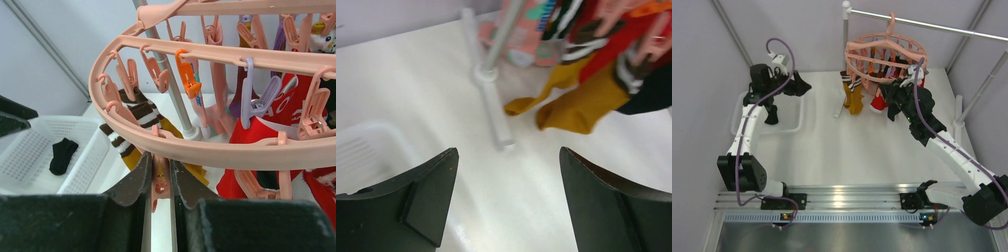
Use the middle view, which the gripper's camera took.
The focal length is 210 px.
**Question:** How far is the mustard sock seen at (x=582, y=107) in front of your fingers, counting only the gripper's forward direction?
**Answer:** Close to 14.5 cm.

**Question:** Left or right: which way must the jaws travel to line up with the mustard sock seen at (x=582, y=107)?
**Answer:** Confirmed: right.

